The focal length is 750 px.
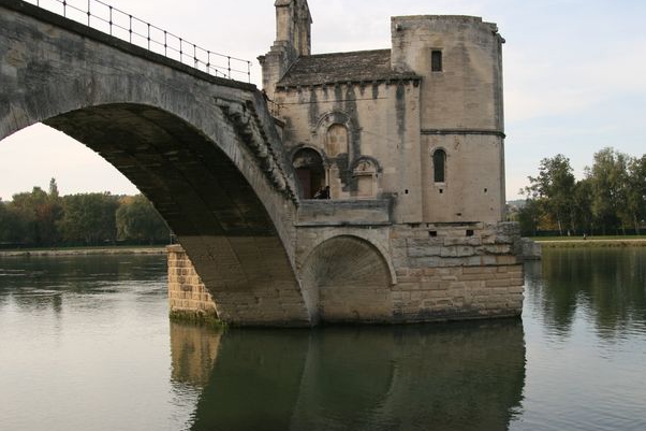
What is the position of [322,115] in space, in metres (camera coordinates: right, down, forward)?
(-0.01, -3.65, 27.42)

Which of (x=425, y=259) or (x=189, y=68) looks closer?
(x=189, y=68)

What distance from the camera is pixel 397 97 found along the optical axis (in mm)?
26849

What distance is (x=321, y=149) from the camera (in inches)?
1082

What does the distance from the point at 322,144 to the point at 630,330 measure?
1271cm

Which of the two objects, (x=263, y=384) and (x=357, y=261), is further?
(x=357, y=261)

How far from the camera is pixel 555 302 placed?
109ft

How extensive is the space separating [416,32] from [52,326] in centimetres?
1809

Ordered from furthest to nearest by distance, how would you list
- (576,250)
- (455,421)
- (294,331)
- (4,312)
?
(576,250) → (4,312) → (294,331) → (455,421)

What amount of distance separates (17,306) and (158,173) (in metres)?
19.6

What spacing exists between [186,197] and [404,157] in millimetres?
8412

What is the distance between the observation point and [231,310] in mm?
26323

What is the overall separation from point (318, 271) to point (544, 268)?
32.0 m

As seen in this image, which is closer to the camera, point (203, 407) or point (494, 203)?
point (203, 407)

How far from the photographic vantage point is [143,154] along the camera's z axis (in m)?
19.8

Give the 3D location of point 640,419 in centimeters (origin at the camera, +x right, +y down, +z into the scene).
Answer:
(645, 415, 1479)

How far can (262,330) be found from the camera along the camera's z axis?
26.1 meters

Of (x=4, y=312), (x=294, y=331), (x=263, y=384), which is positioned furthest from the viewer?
(x=4, y=312)

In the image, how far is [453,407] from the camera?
1624 centimetres

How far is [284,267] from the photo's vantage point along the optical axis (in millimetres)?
24355

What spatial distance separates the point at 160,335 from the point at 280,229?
662cm

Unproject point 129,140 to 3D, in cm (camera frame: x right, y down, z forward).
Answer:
(-478, -185, 1873)

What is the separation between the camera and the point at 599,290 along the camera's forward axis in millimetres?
37307
